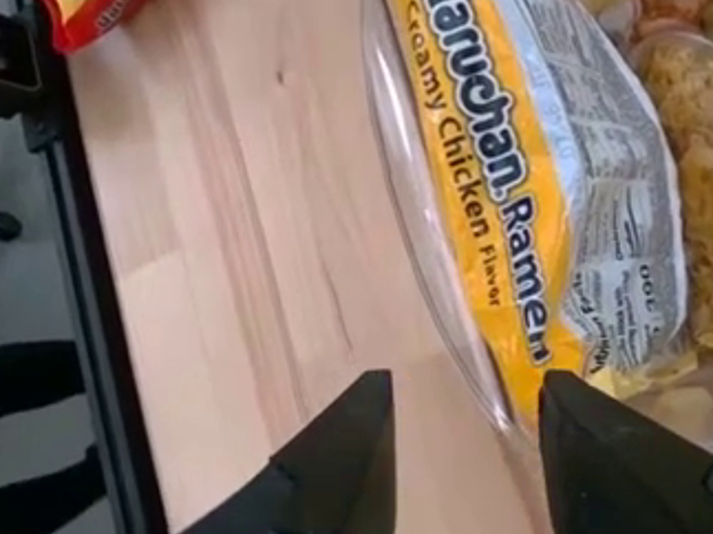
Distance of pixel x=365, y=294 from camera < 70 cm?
Yep
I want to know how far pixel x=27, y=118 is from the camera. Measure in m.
Measured from the camera, pixel x=27, y=118 is 0.403 m away.
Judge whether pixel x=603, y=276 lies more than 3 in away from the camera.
Yep
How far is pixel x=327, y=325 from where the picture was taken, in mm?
In camera coordinates, pixel x=327, y=325 has a depth of 310 mm.
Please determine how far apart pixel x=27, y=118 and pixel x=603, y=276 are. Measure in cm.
Taking depth into account, pixel x=27, y=118 and pixel x=603, y=276 are 34.3 cm apart.
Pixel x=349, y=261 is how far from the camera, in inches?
The camera is separated from pixel x=349, y=261 by 12.1 in.
